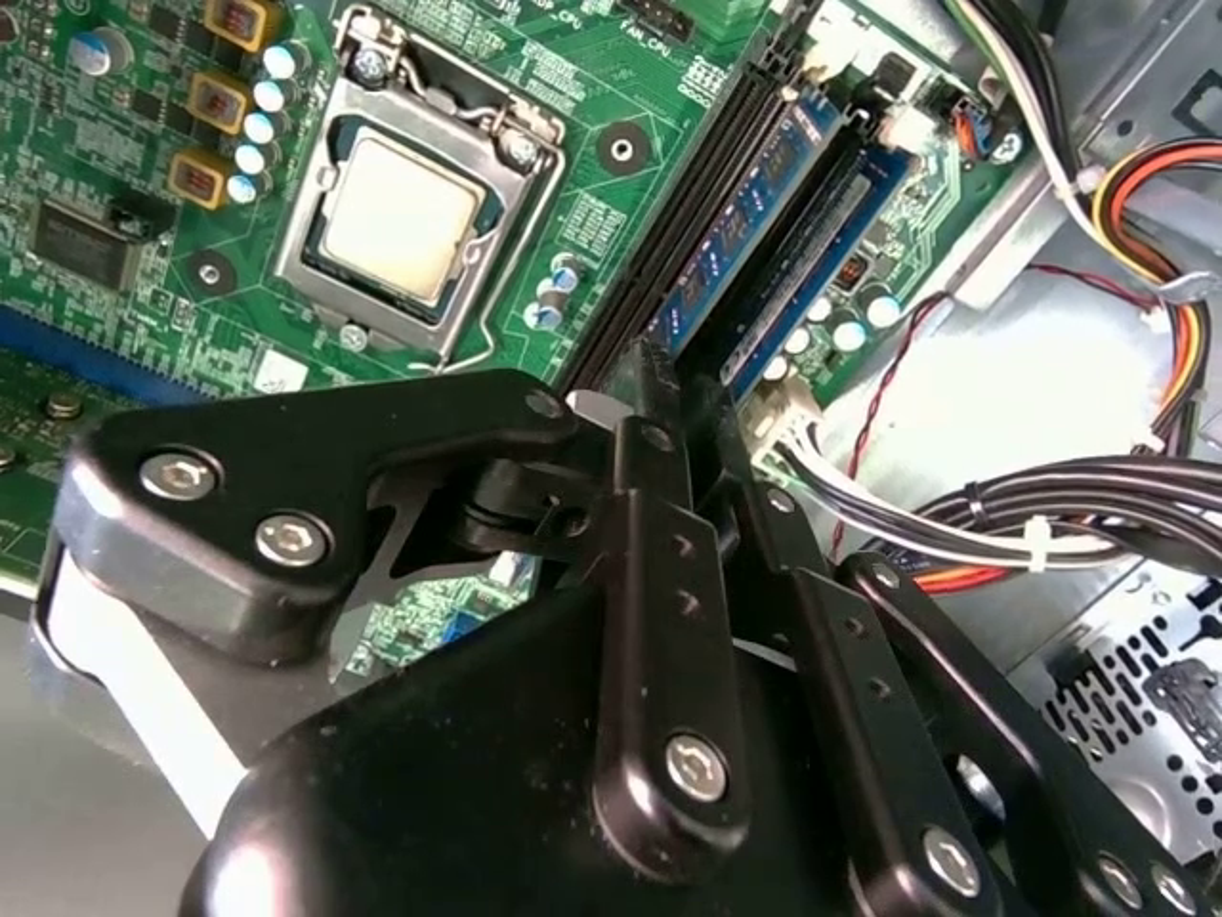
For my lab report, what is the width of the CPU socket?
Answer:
5 cm
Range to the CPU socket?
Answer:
17 cm
